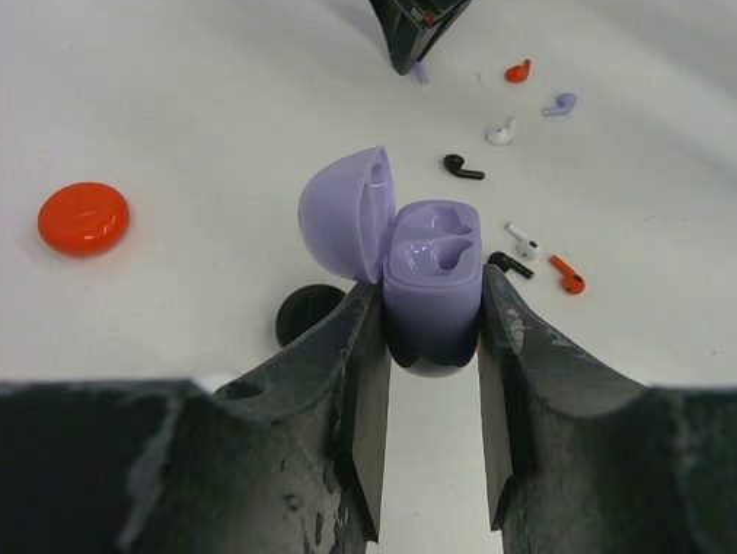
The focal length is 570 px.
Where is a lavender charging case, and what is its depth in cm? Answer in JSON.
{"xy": [423, 248], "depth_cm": 11.8}
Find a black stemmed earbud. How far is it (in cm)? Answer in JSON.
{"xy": [455, 161], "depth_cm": 42.0}
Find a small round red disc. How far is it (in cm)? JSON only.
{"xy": [86, 217], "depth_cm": 33.9}
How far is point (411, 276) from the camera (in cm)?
11.1
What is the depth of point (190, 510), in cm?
3.5
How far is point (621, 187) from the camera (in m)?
0.441
